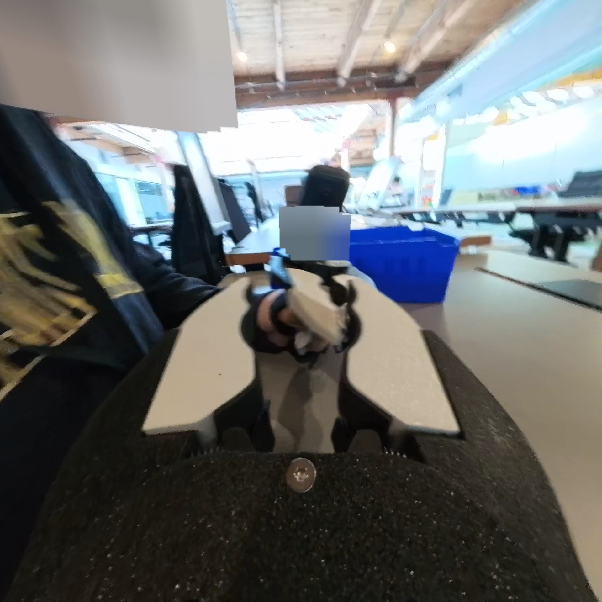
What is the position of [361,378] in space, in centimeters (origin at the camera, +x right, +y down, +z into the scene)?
(1.7, 2.2, 7.2)

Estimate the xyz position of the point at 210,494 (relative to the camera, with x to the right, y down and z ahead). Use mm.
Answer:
(-16, 35, 46)

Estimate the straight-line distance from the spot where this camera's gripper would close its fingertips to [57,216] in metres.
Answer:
0.199

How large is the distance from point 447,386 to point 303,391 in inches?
7.18

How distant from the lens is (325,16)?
3.548 metres

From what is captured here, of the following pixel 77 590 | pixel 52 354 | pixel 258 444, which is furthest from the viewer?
pixel 258 444

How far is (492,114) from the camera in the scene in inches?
182.66

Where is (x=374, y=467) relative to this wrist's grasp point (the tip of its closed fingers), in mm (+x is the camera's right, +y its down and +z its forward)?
(15, 43, -93)

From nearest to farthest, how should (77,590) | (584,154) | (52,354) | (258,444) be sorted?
(77,590) < (52,354) < (258,444) < (584,154)

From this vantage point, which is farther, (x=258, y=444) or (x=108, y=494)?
(x=258, y=444)

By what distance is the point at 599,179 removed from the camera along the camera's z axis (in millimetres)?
2262

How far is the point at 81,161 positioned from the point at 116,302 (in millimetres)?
178

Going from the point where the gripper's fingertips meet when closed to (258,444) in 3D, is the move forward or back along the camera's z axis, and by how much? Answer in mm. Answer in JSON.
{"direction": "forward", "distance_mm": 45}

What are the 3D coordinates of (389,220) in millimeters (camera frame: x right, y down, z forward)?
(427, -386, 1218)

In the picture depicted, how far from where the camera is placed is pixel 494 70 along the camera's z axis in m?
4.298

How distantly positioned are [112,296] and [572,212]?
2.364 meters

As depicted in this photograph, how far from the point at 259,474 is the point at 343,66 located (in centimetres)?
617.7

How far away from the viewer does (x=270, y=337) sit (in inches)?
11.06

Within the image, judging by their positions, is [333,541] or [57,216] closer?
[333,541]

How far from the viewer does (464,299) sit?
411mm

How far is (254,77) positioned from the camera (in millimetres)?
4761

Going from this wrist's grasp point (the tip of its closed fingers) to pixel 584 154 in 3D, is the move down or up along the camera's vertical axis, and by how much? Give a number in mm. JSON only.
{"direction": "up", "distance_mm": 1897}

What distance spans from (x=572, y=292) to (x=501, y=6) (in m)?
5.894

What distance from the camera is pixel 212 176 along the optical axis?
73.8 centimetres

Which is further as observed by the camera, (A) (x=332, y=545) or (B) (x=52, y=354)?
(B) (x=52, y=354)

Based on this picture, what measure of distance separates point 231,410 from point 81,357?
15.6cm

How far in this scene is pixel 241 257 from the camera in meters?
0.684
